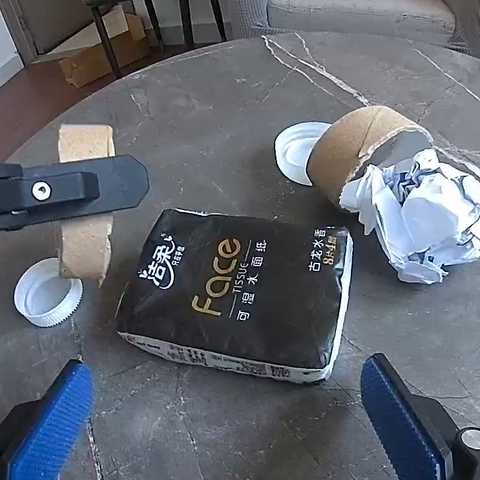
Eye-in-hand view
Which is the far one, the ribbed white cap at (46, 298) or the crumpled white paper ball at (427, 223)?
ribbed white cap
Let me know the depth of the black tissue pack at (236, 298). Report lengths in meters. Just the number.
0.129
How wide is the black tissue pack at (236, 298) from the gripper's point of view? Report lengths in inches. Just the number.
2.9
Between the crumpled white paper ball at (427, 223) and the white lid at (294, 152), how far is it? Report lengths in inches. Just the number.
3.5
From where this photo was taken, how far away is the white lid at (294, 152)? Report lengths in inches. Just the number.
7.7
